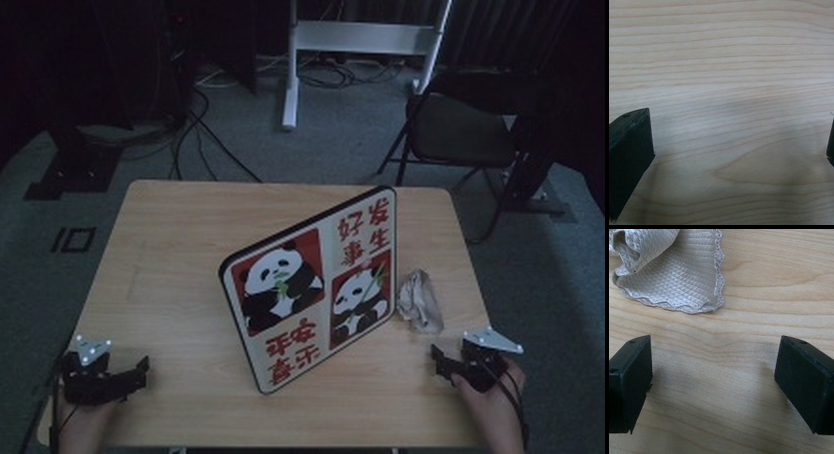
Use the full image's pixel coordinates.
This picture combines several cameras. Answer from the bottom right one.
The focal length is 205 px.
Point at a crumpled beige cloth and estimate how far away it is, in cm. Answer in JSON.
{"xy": [677, 268], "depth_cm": 12.8}
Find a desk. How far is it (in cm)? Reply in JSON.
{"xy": [796, 285], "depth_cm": 13.7}
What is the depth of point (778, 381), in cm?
10.0
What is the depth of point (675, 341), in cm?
11.7
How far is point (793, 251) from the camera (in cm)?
15.4
